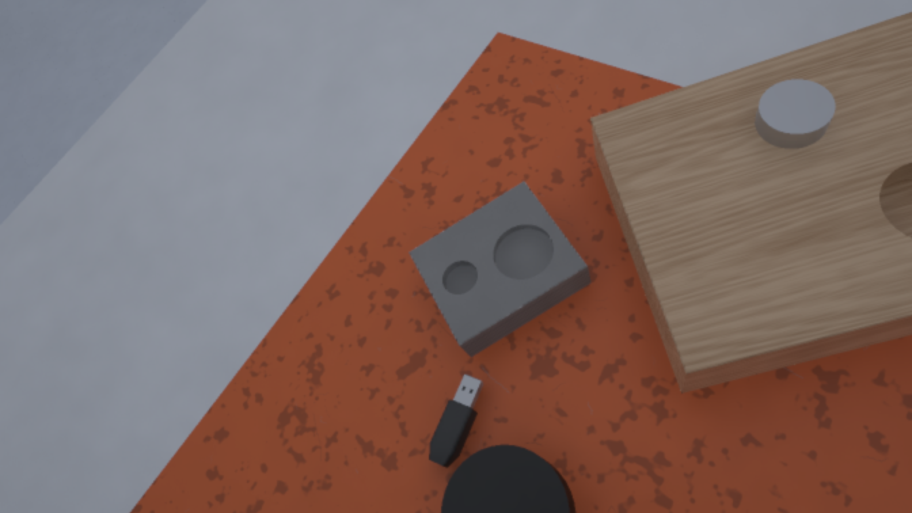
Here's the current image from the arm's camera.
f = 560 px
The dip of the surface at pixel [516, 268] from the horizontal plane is 0 deg.
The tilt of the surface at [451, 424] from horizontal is 0 deg.
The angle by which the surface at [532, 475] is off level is 0 deg.
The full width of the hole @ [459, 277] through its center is 1.6 cm.
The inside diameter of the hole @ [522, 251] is 2.7 cm.
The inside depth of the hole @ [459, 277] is 0.5 cm.
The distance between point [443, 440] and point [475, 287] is 6.5 cm.
